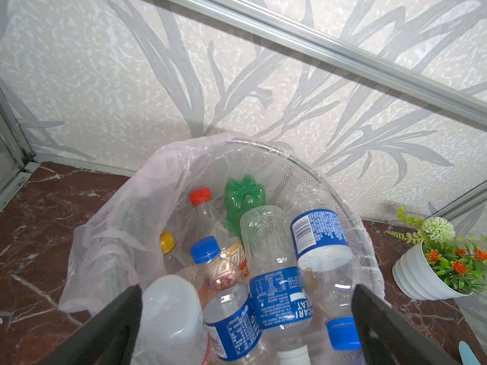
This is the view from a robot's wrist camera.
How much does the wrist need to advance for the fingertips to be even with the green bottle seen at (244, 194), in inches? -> 7.6 inches
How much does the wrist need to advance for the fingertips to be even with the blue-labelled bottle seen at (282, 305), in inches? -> 2.9 inches
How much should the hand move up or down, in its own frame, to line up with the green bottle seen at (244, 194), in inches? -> down 2.5 inches
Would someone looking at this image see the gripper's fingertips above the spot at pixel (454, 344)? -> yes
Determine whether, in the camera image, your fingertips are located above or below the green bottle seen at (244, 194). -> below
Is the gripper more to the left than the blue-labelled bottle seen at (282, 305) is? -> yes
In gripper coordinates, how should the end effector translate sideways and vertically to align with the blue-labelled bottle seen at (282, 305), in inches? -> right 1.5 inches and down 4.5 inches
